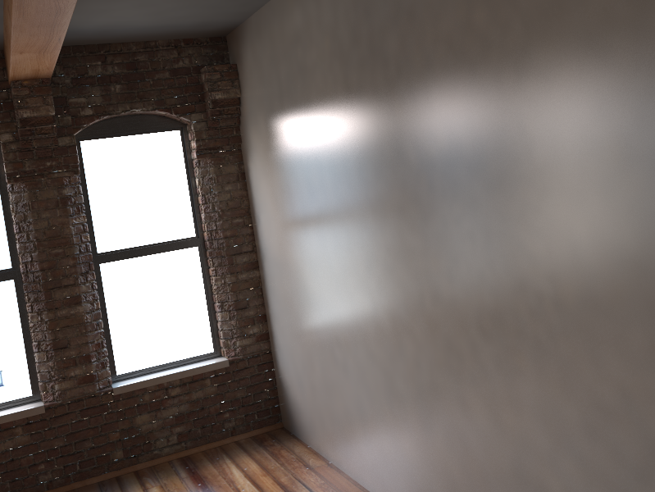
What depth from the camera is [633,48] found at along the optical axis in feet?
7.62

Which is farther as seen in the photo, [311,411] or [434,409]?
[311,411]

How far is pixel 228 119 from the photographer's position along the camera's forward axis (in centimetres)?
603

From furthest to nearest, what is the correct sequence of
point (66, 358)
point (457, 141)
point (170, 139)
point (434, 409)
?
point (170, 139)
point (66, 358)
point (434, 409)
point (457, 141)

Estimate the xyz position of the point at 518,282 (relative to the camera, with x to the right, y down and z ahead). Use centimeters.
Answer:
(81, 15, 309)

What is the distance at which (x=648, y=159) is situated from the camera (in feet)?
7.74

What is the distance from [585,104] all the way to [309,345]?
11.0ft

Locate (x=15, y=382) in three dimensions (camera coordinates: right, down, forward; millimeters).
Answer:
(-2415, 1051, 5690)

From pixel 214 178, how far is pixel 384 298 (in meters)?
2.42

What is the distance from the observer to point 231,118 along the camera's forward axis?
6.04 meters

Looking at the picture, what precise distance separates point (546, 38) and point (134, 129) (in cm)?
409

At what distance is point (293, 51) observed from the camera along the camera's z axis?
4.80m

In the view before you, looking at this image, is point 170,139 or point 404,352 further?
point 170,139

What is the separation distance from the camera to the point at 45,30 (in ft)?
12.8

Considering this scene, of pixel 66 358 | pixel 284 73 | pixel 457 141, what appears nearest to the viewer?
pixel 457 141

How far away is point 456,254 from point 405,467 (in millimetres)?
1562

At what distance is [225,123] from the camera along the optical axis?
602cm

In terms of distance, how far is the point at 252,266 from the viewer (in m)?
6.25

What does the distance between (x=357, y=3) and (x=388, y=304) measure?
5.58 ft

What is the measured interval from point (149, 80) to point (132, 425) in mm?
2773

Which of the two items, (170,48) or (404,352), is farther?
(170,48)

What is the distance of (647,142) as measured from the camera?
2.35 m

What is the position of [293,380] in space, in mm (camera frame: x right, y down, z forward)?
(-272, 1084, 5958)
